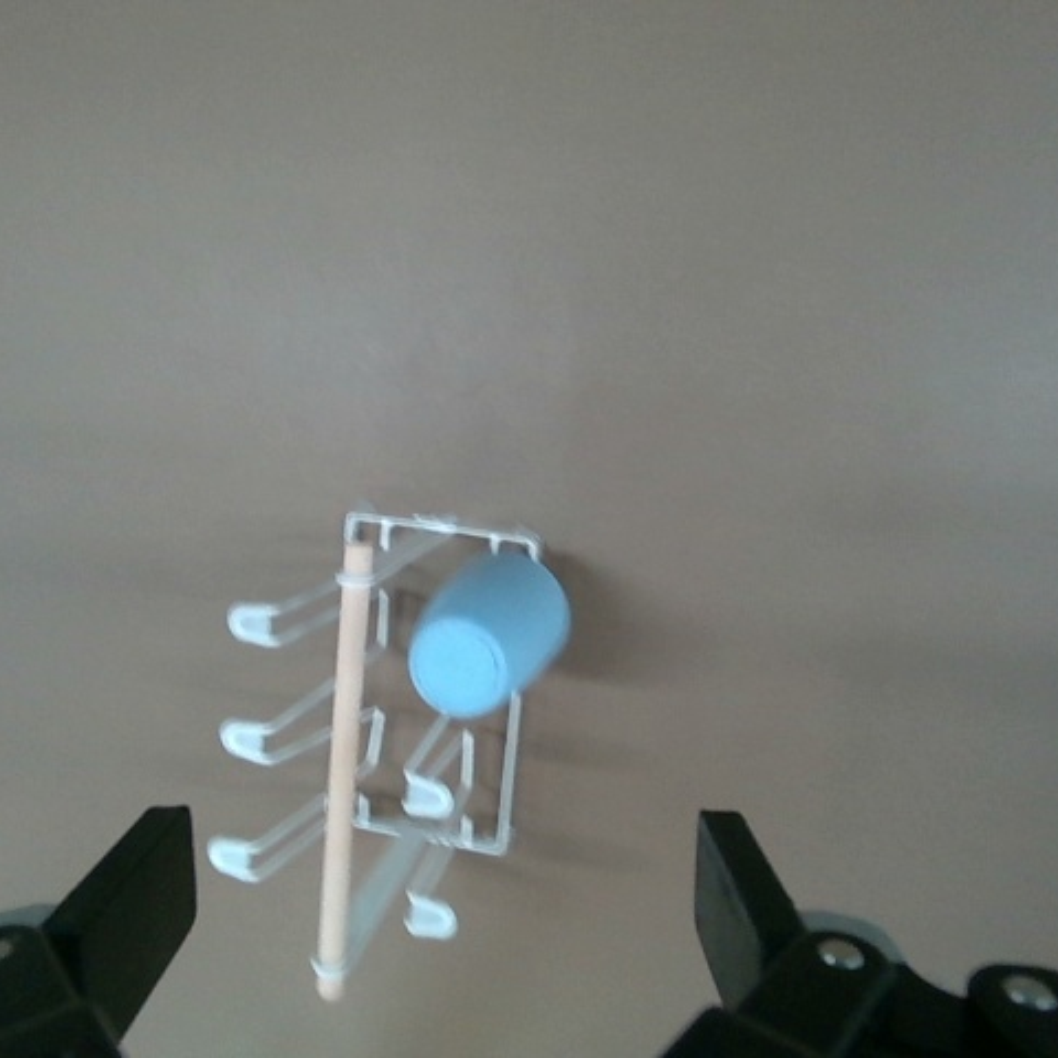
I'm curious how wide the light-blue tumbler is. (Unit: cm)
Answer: 7.0 cm.
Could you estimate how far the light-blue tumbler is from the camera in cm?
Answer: 43.0 cm.
